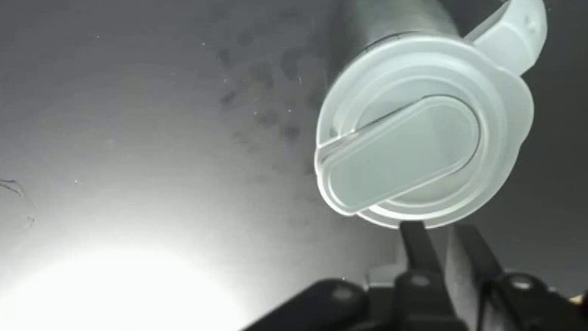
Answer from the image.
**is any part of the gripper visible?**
yes, at the bottom edge

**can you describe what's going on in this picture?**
a pitcher-like container with a pale round top and a handle is seen from above on a grey surface. dark gripper fingers reach in from the bottom edge, and there's a bright glare in the lower left corner.

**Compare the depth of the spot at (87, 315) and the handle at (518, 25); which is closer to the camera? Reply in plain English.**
Of the spot at (87, 315) and the handle at (518, 25), nearest the camera position is the handle at (518, 25).

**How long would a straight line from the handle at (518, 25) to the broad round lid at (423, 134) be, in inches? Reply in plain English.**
The estimated distance from the broad round lid at (423, 134) to the handle at (518, 25) is 2.5 inches.

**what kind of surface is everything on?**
it's a plain grey surface with some dark smudges and small specks on it.

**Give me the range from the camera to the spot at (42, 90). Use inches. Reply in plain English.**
Seen from the camera, the spot at (42, 90) lies at a depth of 19.5 inches.

